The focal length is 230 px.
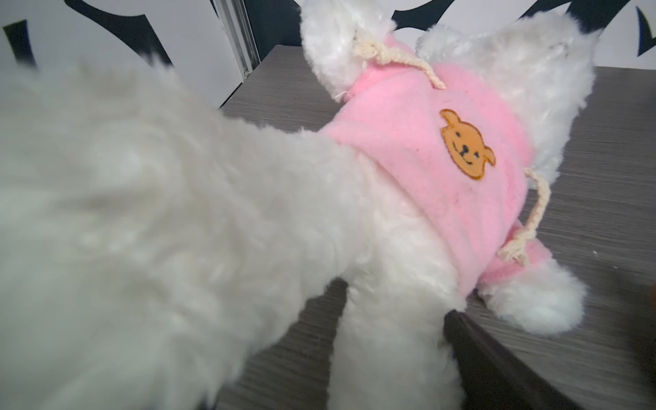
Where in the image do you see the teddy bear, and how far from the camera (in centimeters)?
(391, 220), 9.6 centimeters

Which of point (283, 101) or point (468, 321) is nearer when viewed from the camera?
point (468, 321)

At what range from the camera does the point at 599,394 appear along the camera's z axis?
12.5cm

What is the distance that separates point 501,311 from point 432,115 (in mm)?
117

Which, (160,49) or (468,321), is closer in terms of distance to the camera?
(468,321)

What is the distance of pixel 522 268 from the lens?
0.134m

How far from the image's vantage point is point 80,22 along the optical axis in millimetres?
234

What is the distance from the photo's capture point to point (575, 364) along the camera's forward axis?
133 millimetres

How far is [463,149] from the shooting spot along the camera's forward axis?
0.114m

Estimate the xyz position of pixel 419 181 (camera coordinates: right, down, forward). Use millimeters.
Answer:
(36, -6, 97)

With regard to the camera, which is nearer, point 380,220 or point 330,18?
point 380,220

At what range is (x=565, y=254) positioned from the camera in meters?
0.169

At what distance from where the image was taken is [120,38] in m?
0.265

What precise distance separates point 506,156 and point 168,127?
151mm

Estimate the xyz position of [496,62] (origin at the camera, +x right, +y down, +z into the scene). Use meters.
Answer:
(0.095, -0.073, 0.133)

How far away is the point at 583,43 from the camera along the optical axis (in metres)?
0.125

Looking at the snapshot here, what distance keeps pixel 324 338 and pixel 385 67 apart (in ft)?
0.513

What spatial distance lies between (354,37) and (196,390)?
0.145 m
